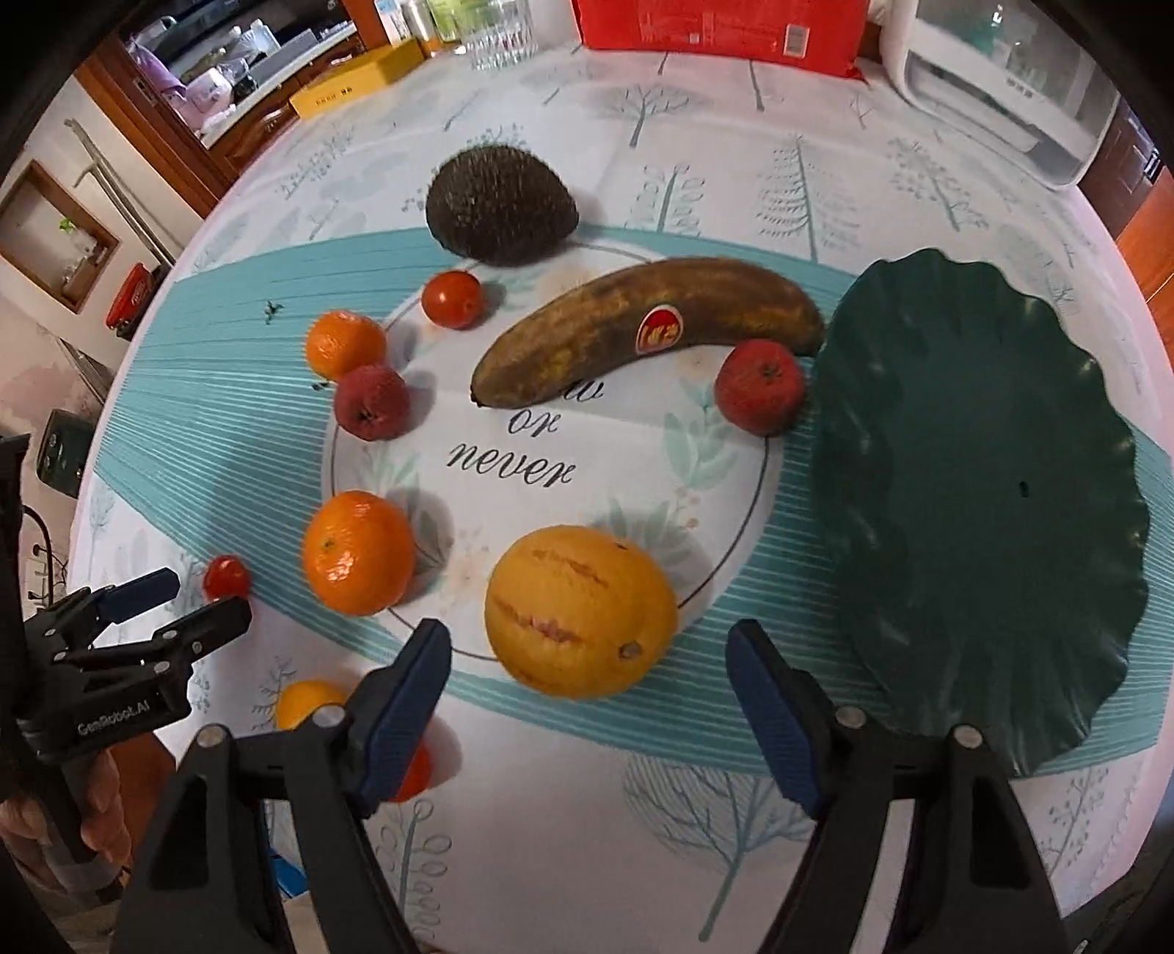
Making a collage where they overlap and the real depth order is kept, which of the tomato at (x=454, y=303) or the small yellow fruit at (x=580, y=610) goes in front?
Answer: the small yellow fruit
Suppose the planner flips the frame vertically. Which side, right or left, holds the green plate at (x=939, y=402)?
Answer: right
